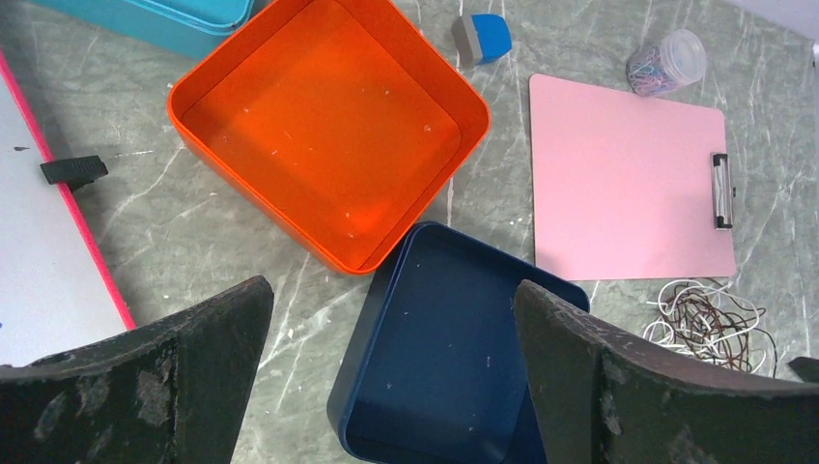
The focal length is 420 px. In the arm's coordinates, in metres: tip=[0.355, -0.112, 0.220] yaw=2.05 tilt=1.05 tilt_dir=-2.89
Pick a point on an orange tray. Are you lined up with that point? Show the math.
Orange tray: pixel (325, 110)
Spot straight below the gripper: (307, 282)
Gap right in the image ~ 0.009 m
Gap up in the image ~ 0.147 m
Image right, in the arm's axes = (cos(yaw), sin(yaw)) = (cos(2.05), sin(2.05)) = (-0.461, 0.887)
Image up, in the arm's axes = (-sin(yaw), cos(yaw)) = (-0.887, -0.461)
Move = gap right * image right + gap up * image up = 0.009 * (-0.461, 0.887) + 0.147 * (-0.887, -0.461) = (-0.135, -0.060) m
New position = tip + move = (0.355, -0.112) + (-0.135, -0.060) = (0.220, -0.172) m
Length of the move = sqrt((-0.135)**2 + (-0.060)**2) = 0.148 m
Lined up (within 0.02 m)? 0.148 >= 0.02, so no
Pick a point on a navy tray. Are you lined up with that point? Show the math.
Navy tray: pixel (431, 401)
Spot straight below the gripper: (307, 282)
Gap right in the image ~ 0.114 m
Gap up in the image ~ -0.106 m
Image right, in the arm's axes = (cos(yaw), sin(yaw)) = (cos(2.05), sin(2.05)) = (-0.461, 0.887)
Image up, in the arm's axes = (-sin(yaw), cos(yaw)) = (-0.887, -0.461)
Move = gap right * image right + gap up * image up = 0.114 * (-0.461, 0.887) + (-0.106) * (-0.887, -0.461) = (0.041, 0.150) m
New position = tip + move = (0.355, -0.112) + (0.041, 0.150) = (0.396, 0.038) m
Length of the move = sqrt(0.041**2 + 0.150**2) = 0.156 m
Lined up (within 0.02 m)? 0.156 >= 0.02, so no
